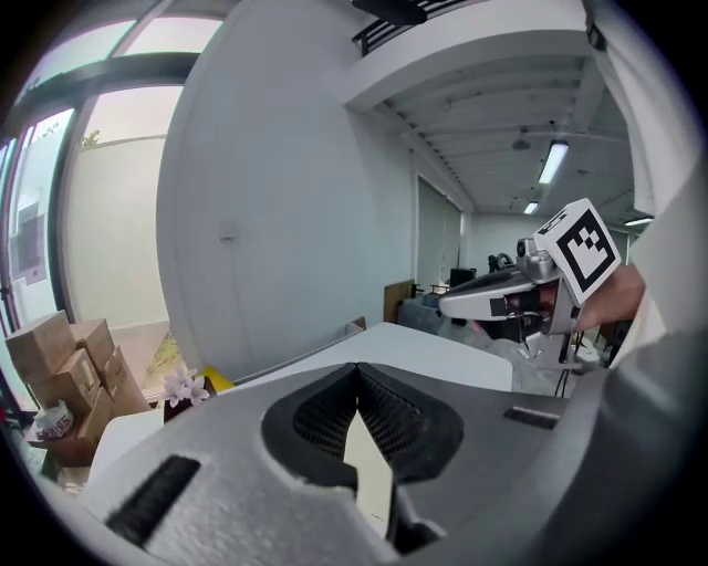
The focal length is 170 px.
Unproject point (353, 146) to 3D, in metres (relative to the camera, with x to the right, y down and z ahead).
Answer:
(0.003, -1.135, 1.174)

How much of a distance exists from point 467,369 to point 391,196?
1.63 meters

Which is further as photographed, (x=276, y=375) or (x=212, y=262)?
(x=212, y=262)

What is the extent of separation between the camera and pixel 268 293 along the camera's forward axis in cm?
91.8

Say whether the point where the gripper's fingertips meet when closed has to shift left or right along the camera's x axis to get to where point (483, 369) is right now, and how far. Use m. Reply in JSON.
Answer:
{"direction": "right", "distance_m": 0.420}

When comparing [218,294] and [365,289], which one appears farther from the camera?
[365,289]

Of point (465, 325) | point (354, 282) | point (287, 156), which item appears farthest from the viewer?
point (465, 325)

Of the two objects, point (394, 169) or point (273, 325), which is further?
point (394, 169)

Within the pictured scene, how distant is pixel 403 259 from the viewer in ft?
6.17

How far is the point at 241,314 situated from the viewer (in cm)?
82.5

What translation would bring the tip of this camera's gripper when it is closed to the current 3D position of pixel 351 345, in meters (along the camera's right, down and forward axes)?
(-0.016, 0.201, 0.533)

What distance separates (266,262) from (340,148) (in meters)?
1.03

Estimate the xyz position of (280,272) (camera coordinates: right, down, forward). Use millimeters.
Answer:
(-435, -56, 954)

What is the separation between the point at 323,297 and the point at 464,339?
2345 millimetres

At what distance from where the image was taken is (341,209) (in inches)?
47.01

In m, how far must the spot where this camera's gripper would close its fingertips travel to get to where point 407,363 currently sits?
0.50

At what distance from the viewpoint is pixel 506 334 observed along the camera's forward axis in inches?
6.20

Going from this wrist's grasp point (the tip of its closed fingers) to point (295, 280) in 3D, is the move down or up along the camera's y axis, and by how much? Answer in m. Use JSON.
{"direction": "up", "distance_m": 0.064}

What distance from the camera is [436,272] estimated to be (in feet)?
10.22

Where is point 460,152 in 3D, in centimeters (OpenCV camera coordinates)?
(158.8, -192.4, 184.4)

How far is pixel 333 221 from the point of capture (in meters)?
1.16

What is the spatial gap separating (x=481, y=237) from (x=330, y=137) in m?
4.92

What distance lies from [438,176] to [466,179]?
907 mm

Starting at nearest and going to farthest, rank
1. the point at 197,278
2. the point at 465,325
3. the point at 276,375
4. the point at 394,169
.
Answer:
the point at 276,375
the point at 197,278
the point at 394,169
the point at 465,325

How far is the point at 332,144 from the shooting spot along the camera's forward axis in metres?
1.04

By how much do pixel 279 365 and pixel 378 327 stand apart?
0.72m

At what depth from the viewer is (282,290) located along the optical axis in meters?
0.98
